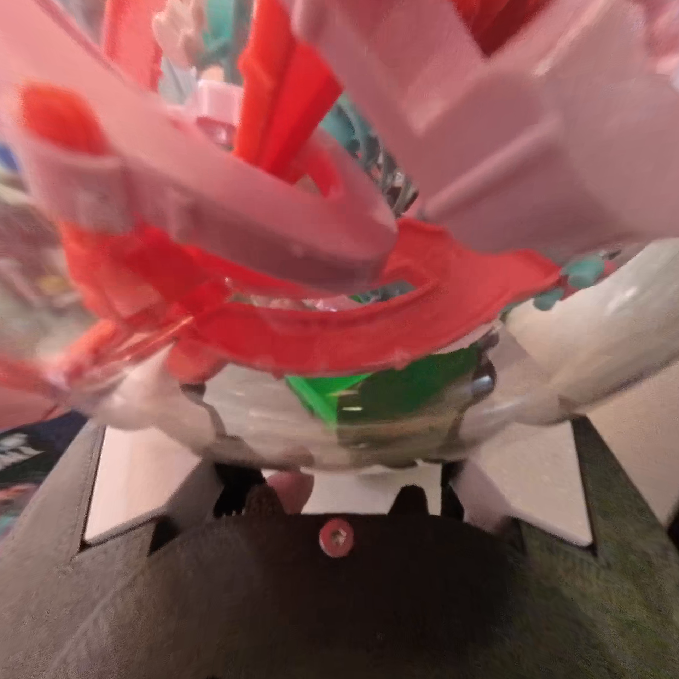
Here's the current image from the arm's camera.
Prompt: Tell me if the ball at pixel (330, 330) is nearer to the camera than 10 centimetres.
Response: yes

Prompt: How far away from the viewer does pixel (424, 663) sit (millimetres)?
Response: 37 millimetres

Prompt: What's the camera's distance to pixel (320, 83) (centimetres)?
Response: 4.1 centimetres

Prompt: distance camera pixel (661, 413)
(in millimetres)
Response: 272 millimetres

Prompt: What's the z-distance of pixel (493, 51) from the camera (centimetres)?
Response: 6.3 centimetres

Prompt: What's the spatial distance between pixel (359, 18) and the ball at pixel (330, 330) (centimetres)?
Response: 3.9 centimetres

